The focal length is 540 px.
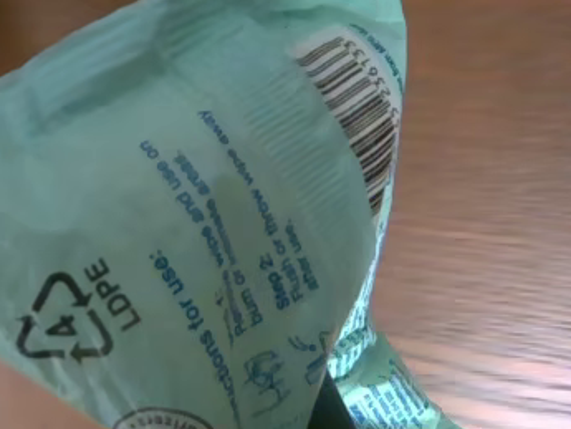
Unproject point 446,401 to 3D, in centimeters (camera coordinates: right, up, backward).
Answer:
(5.4, -6.3, -19.0)

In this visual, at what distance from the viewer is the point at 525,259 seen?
0.565ft

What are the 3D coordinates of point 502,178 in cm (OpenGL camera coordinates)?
(6.4, 1.1, -16.4)

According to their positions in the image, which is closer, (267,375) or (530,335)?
(267,375)

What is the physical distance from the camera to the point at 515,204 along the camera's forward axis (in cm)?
16.7

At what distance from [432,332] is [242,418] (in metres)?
0.130

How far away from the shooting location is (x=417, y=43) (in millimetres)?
152

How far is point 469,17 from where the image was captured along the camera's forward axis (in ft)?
0.492

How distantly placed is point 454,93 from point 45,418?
18.3cm

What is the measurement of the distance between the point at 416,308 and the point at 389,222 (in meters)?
0.031

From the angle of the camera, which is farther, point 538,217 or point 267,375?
point 538,217

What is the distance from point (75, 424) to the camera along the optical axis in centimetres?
19.9

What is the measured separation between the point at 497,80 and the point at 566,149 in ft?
0.096

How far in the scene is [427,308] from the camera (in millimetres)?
179

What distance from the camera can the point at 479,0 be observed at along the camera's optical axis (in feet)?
0.487

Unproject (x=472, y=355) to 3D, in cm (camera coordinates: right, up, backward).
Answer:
(6.1, -4.6, -18.4)

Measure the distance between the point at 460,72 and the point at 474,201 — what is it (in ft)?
0.127

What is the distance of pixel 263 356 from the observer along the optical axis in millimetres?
67

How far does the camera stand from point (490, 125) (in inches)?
6.27

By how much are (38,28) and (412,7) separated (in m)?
0.109
